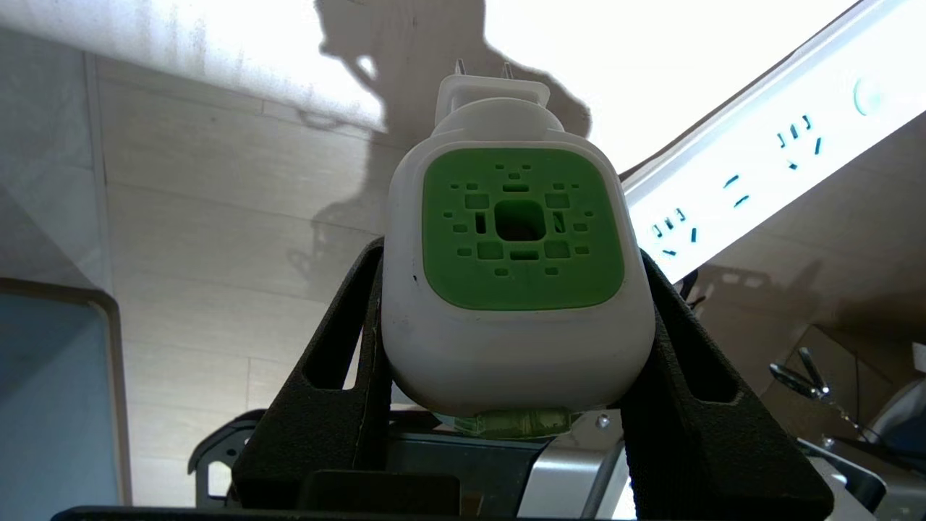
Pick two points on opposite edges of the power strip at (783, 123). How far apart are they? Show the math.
True span ≈ 5.5 cm
Endpoints: (755, 82), (822, 180)
Apparent span = √((822 − 755)² + (180 − 82)²) = 119 px
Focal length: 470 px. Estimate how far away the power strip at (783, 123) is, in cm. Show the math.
Depth = focal length × true span ÷ apparent span = 470 × 5.5 ÷ 119 = 21.7 cm
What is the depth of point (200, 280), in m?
0.98
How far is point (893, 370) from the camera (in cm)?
103.7
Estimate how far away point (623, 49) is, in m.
0.22
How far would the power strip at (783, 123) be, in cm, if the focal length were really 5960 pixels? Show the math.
Depth = focal length × true span ÷ apparent span = 5960 × 5.5 ÷ 119 = 275.5 cm
